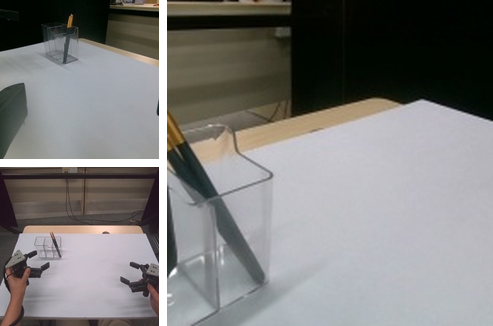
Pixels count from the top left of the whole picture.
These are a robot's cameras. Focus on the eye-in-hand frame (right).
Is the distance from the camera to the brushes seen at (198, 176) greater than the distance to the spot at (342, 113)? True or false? False
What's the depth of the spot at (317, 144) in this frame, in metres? Approximately 0.491 m
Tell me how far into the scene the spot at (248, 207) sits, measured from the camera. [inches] Approximately 8.4 in
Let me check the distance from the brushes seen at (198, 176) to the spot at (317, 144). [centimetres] Approximately 27.8 cm
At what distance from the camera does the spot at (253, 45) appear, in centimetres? Approximately 180.5 cm
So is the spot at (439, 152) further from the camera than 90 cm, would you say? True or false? False
